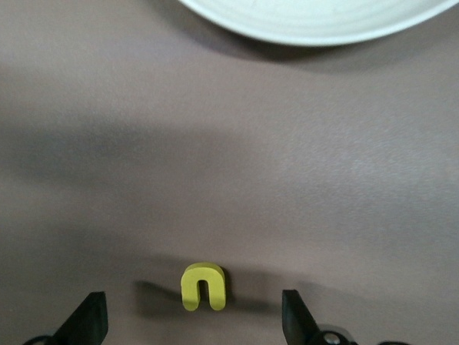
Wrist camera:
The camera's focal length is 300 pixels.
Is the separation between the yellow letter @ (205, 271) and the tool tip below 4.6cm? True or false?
True.
